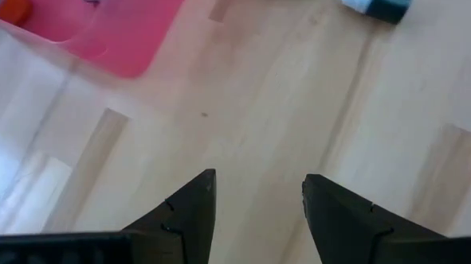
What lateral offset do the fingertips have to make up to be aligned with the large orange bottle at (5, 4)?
8 inches left

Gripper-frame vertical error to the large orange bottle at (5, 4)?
3 inches up

